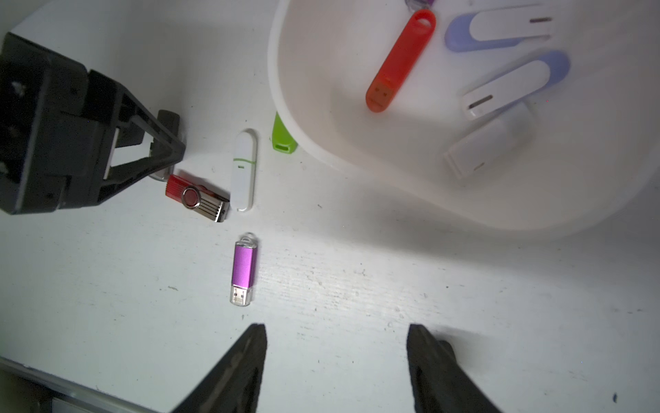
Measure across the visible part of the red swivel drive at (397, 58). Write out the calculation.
True size ≈ 1.8 cm
Edges: (389, 53), (412, 67)
Apparent size = √((412 − 389)² + (67 − 53)²) = 27 px
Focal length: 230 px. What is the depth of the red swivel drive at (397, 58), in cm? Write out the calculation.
Distance from the camera = focal length × true size ÷ apparent size = 230 × 1.8 ÷ 27 = 15.3 cm
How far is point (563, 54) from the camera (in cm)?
14.0
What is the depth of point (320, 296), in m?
0.179
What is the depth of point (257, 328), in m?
0.092
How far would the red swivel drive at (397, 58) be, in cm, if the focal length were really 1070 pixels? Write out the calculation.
Distance from the camera = focal length × true size ÷ apparent size = 1070 × 1.8 ÷ 27 = 71.3 cm
